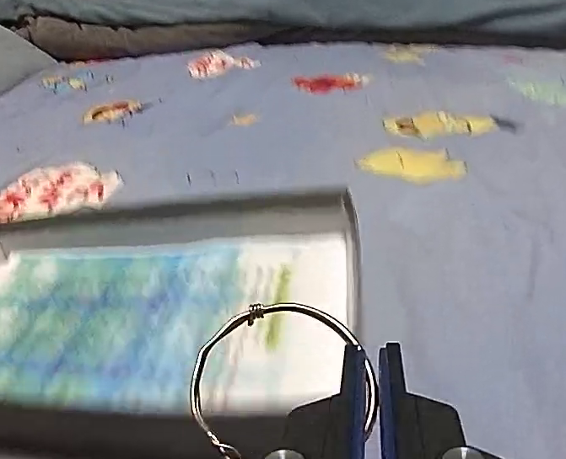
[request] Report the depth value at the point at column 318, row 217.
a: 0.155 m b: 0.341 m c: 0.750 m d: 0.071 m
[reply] b
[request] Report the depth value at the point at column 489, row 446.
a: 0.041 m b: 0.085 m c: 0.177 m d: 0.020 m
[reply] c
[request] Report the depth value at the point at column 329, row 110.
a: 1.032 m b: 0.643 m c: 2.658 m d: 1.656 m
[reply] b
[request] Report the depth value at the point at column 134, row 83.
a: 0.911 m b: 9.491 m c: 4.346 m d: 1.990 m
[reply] a
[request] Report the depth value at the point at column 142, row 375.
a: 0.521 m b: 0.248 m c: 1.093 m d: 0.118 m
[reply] b
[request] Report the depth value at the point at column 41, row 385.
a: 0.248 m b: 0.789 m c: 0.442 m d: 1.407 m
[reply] a
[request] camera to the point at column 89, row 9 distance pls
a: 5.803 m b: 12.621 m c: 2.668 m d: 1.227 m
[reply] d
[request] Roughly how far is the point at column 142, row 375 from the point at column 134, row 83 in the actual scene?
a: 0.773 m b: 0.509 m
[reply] a
